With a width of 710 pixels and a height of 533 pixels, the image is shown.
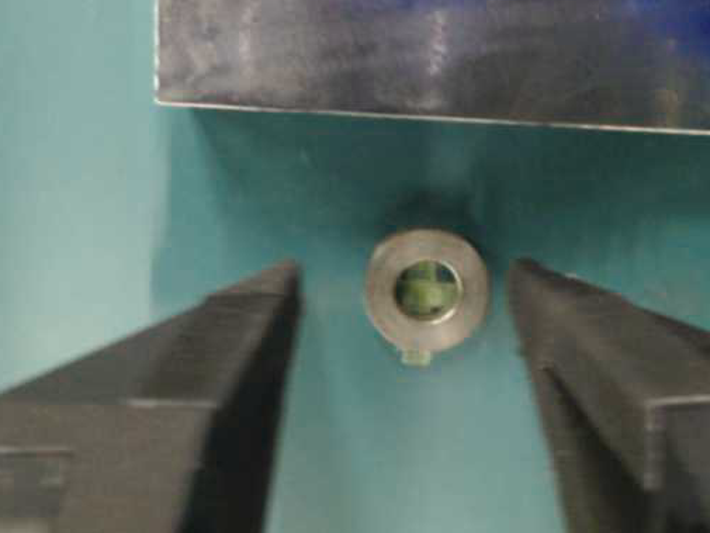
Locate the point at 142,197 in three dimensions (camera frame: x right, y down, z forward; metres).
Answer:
(-0.039, -0.013, 0.169)

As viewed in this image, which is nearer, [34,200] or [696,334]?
[696,334]

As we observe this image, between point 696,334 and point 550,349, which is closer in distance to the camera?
point 696,334

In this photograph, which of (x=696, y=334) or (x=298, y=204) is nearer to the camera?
(x=696, y=334)

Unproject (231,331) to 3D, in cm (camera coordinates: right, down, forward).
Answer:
(-1.5, 0.8, 11.4)

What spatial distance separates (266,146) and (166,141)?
0.018 m

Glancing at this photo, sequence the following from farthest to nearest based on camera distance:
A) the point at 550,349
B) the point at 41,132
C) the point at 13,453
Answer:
the point at 41,132 → the point at 550,349 → the point at 13,453

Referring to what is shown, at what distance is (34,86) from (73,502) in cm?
10.5

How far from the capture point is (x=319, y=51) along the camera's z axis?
0.455ft

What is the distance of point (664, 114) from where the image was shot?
5.63 inches

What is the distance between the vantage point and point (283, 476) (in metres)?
0.184

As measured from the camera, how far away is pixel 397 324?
0.171m

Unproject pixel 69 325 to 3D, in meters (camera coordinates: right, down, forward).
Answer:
(-0.054, 0.011, 0.175)

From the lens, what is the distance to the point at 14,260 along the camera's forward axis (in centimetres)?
17.2

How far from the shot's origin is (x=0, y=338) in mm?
175

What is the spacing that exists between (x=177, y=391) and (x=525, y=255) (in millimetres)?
94

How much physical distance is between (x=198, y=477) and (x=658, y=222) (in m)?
0.116

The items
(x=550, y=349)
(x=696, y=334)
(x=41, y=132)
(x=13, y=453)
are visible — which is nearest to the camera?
(x=13, y=453)

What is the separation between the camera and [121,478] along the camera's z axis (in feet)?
0.261

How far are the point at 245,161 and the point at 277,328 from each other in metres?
0.046

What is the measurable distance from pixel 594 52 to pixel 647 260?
5.0 cm

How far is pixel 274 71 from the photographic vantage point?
0.139m

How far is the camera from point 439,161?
0.552 feet
